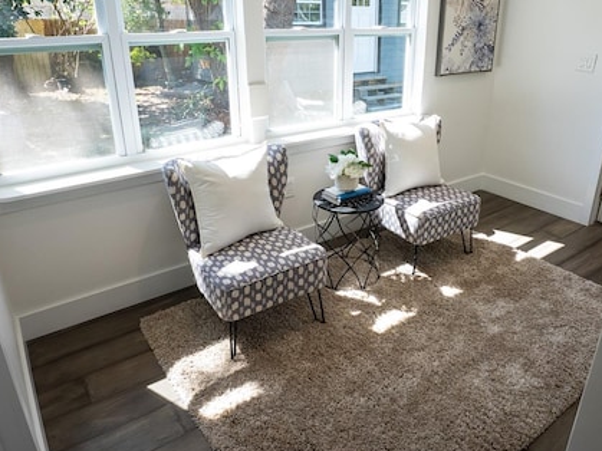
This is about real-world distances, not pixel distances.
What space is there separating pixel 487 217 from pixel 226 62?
2.40m

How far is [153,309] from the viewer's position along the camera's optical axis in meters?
2.77

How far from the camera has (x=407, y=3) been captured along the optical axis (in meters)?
3.40

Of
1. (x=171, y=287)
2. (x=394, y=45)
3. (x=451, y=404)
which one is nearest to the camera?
(x=451, y=404)

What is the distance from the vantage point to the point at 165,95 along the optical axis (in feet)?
8.82

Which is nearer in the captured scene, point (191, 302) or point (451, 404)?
point (451, 404)

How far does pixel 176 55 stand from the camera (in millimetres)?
2647

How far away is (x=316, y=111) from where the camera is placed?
10.9 ft

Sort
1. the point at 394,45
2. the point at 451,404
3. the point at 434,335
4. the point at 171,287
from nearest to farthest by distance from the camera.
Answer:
the point at 451,404
the point at 434,335
the point at 171,287
the point at 394,45

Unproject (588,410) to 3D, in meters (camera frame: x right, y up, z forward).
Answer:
(0.88, -0.56, 1.41)

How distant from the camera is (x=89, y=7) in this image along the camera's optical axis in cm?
234

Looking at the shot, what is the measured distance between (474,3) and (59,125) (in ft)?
9.93

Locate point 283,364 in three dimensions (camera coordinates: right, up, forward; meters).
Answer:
(-0.08, -0.66, 2.31)

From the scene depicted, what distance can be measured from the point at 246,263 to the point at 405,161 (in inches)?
54.6

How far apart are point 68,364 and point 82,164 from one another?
1.00m

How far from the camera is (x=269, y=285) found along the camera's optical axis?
230 cm

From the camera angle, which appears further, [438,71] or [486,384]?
[438,71]

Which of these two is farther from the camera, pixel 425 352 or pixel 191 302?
pixel 191 302

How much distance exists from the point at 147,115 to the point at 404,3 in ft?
6.73

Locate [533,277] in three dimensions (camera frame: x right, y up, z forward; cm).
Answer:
(149, -33, 294)

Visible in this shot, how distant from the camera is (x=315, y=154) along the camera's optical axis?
3178mm

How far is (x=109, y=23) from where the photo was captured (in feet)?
7.80

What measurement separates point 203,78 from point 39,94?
0.84m
